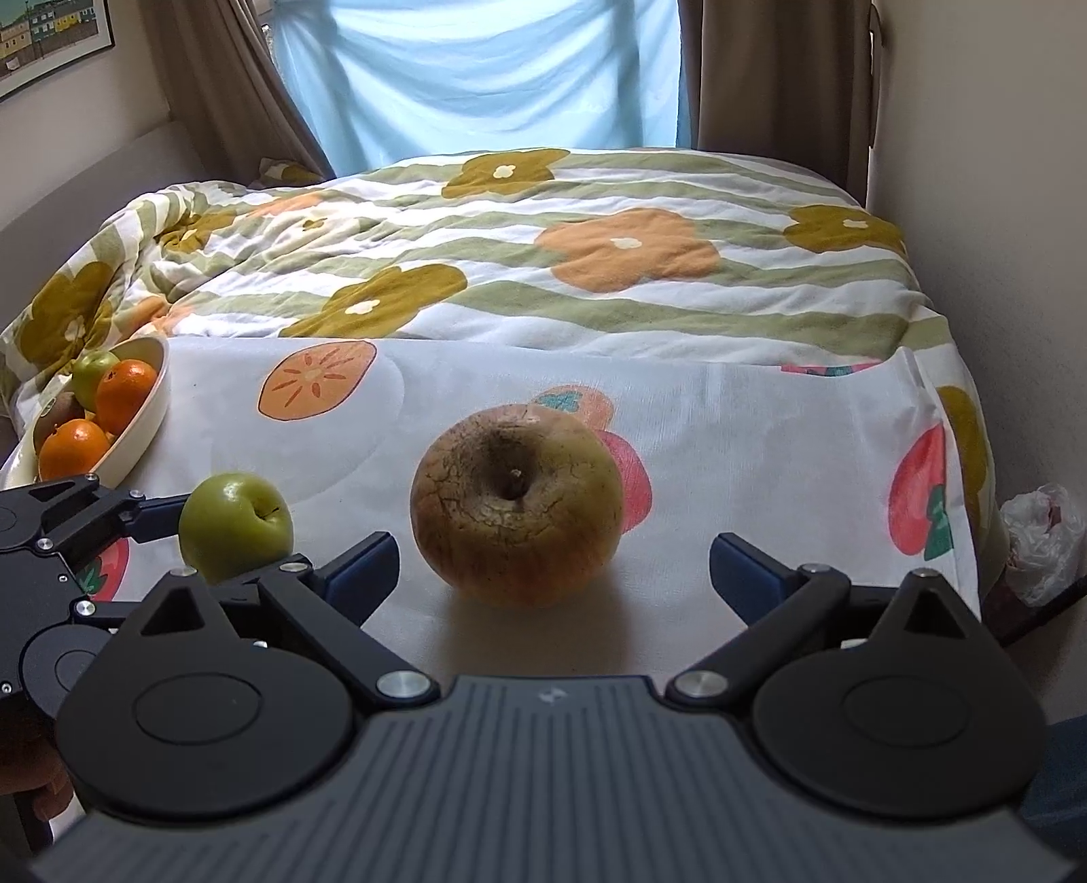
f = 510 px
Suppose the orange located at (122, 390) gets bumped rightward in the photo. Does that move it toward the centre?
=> yes
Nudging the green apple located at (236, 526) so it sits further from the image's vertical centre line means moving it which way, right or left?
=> left
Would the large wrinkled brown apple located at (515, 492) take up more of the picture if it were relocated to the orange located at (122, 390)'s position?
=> no
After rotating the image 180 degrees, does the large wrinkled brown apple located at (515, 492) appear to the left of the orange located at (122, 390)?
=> yes
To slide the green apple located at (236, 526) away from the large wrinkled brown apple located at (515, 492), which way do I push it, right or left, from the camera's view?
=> left
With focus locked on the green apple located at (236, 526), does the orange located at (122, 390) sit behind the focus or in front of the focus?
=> behind the focus
